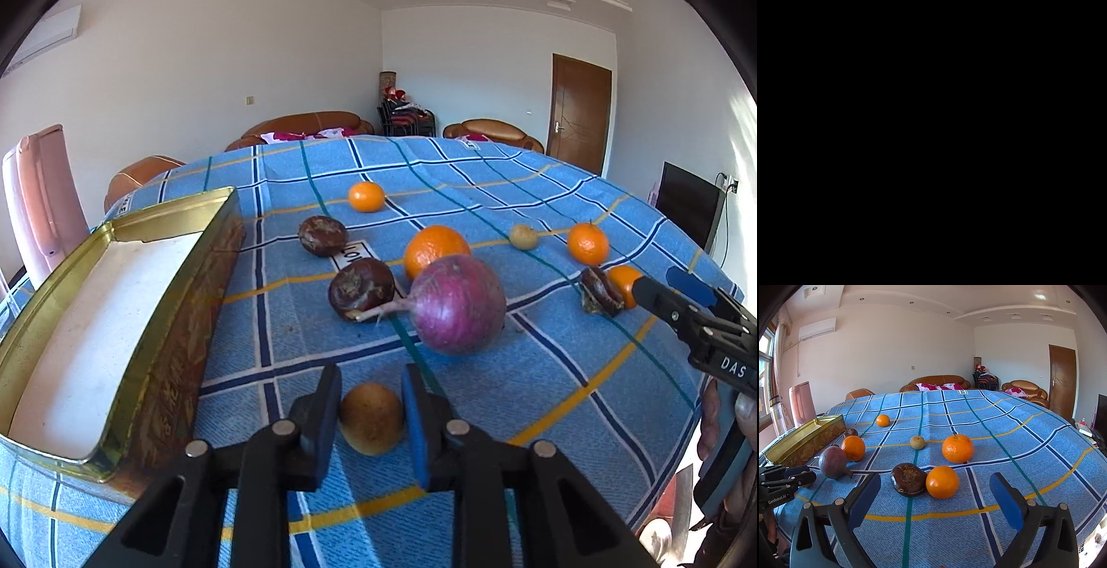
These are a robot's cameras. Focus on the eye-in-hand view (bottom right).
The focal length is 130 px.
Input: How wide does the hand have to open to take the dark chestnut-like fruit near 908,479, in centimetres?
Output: approximately 3.8 centimetres
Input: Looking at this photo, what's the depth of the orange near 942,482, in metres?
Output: approximately 0.128 metres
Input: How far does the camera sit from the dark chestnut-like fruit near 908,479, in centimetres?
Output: approximately 13.5 centimetres
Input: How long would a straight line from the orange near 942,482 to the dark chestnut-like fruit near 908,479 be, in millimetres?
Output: approximately 37 millimetres
